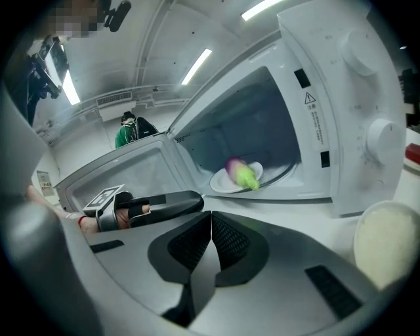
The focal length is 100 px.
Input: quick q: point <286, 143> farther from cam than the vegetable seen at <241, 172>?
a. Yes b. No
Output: a. Yes
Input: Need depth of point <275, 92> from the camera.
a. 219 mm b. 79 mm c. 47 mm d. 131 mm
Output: a. 219 mm
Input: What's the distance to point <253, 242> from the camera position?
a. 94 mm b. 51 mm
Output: b. 51 mm
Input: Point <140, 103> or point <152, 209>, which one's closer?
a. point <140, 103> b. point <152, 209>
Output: b. point <152, 209>
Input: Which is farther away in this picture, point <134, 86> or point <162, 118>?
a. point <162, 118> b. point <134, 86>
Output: a. point <162, 118>
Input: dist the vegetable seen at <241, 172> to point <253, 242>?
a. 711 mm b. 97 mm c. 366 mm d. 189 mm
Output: b. 97 mm
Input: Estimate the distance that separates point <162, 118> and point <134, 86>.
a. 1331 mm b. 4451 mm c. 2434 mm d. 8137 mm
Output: a. 1331 mm
